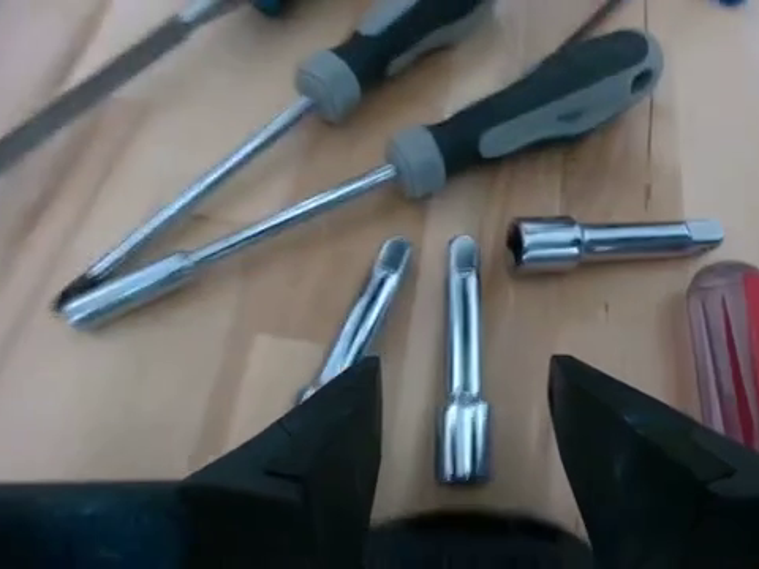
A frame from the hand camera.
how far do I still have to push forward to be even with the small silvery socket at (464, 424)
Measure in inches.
0.4
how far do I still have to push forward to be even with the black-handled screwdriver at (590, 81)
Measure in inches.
3.1
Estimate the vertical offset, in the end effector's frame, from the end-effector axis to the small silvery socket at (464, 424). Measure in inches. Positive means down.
0.8
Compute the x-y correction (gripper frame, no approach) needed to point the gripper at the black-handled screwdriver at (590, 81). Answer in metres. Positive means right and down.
0.044, -0.060
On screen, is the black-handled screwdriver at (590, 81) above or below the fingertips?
above
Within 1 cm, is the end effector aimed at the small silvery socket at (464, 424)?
no
